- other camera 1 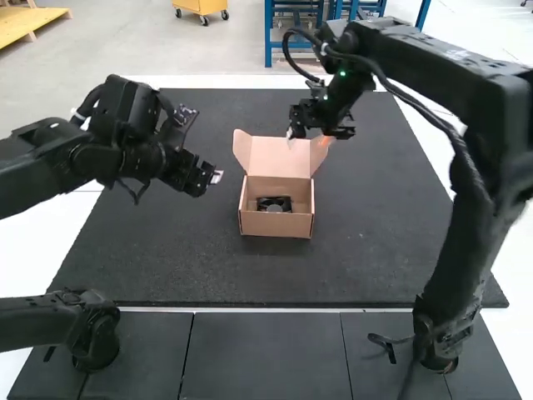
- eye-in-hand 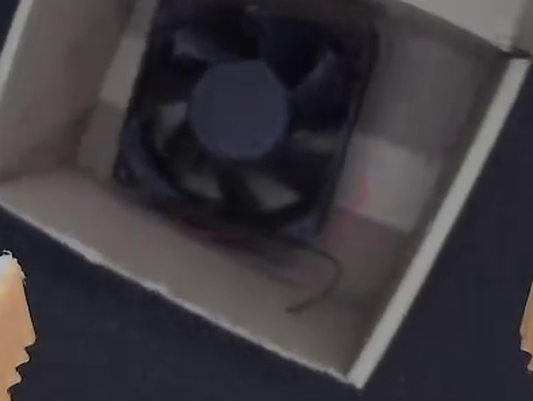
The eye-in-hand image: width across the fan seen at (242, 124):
3.7 in
